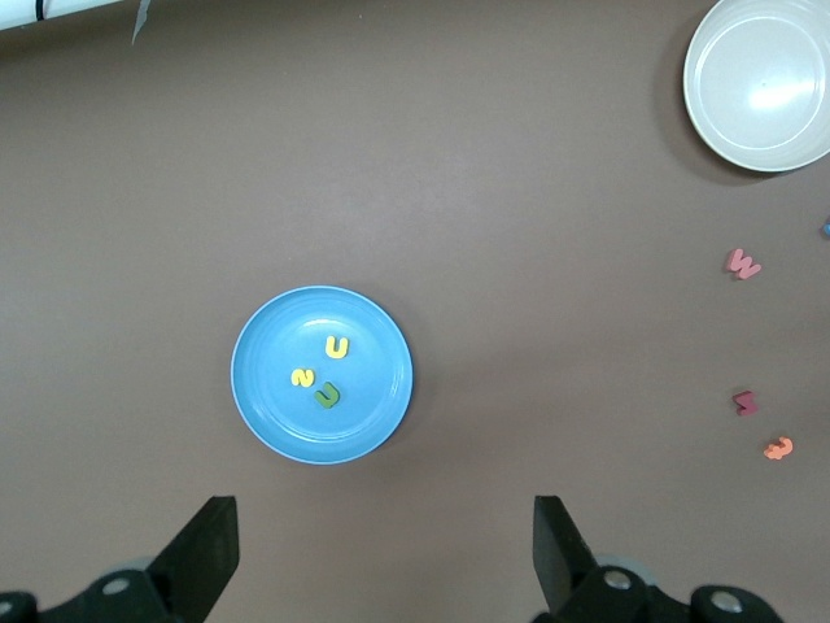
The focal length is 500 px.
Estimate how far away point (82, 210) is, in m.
0.551
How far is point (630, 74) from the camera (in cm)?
54.5
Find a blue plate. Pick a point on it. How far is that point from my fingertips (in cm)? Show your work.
Where the fingertips would meet: at (387, 507), depth ≈ 16.4 cm
Blue plate: at (320, 396), depth ≈ 56.0 cm
Forward = object depth - fingertip depth = 56.0 - 16.4 = 39.6 cm
Right of the fingertips ≈ -9.9 cm
Down from the fingertips ≈ 2.6 cm
Straight-line distance = √(forward² + right² + down²) = √(39.6² + (-9.9)² + 2.6²) = 40.9 cm
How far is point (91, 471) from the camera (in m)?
0.576
